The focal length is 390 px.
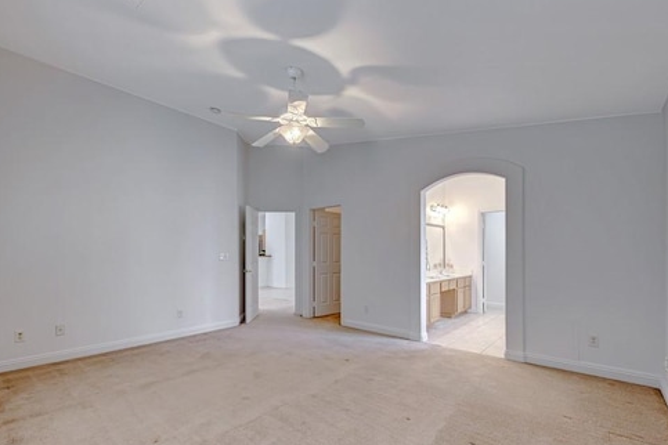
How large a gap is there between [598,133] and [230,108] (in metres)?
3.95

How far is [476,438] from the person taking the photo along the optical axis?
2.50 metres

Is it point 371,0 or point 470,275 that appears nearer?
point 371,0

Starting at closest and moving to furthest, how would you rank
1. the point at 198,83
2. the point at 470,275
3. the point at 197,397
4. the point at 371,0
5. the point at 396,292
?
1. the point at 371,0
2. the point at 197,397
3. the point at 198,83
4. the point at 396,292
5. the point at 470,275

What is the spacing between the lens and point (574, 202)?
4127mm

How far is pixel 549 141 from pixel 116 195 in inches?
192

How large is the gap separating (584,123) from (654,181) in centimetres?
87

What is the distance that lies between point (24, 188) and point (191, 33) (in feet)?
7.64

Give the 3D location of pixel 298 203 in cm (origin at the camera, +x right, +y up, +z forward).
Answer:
(-63, 31, 672)

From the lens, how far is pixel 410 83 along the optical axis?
3.64 metres

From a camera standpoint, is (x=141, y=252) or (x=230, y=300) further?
(x=230, y=300)

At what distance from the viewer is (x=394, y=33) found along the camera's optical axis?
112 inches

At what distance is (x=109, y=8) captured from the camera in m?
2.74

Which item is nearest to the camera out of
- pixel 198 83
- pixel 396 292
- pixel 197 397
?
pixel 197 397

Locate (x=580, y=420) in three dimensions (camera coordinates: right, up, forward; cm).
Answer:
(182, -147, 282)

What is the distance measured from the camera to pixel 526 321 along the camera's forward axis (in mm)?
4327

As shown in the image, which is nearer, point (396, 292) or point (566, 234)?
point (566, 234)

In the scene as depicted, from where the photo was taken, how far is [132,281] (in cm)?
445

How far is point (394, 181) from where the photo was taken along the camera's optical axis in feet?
17.9

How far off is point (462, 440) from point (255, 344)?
2873 mm

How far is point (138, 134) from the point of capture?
458 centimetres

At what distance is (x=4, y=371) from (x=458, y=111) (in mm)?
5185

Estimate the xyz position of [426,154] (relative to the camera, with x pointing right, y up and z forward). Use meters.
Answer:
(1.22, 0.89, 5.21)
